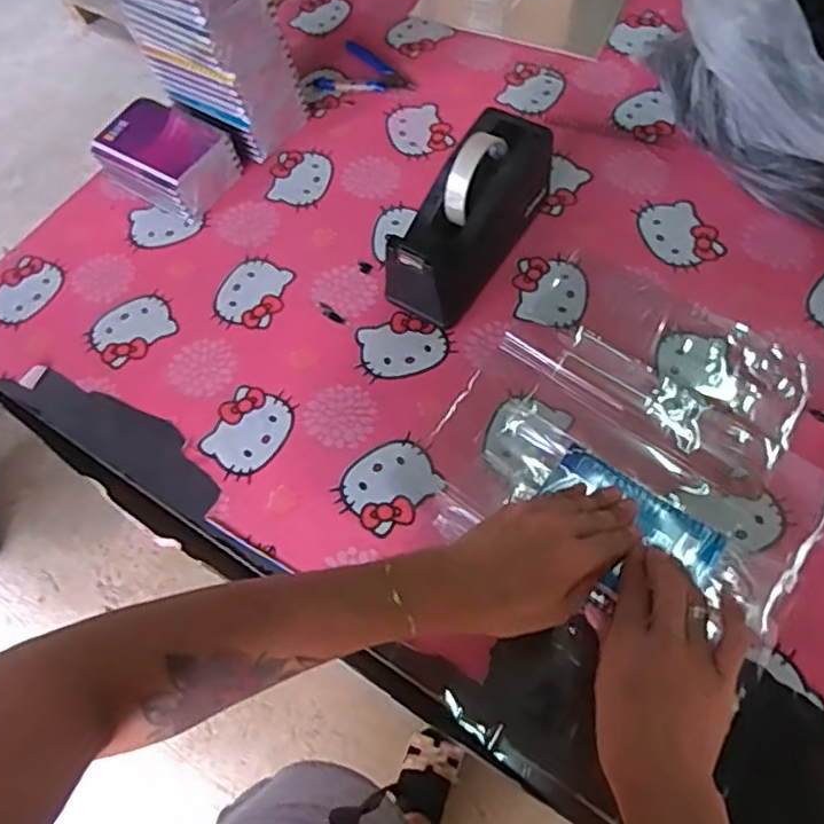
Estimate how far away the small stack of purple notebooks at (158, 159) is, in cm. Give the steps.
Endpoints: (106, 125), (230, 188)
Real size ≈ 15.3 cm
Size in the image = √((230 - 106)² + (188 - 125)²) = 139 px
Focal length ≈ 680 px
Distance from the camera = focal length · real size / size in the image = 680 · 15.3 / 139 = 74.8 cm
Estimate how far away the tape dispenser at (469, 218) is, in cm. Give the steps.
Endpoints: (538, 124), (402, 310)
Real size ≈ 21.7 cm
Size in the image = √((538 - 402)² + (310 - 124)²) = 230 px
Distance from the camera = focal length · real size / size in the image = 680 · 21.7 / 230 = 64.2 cm
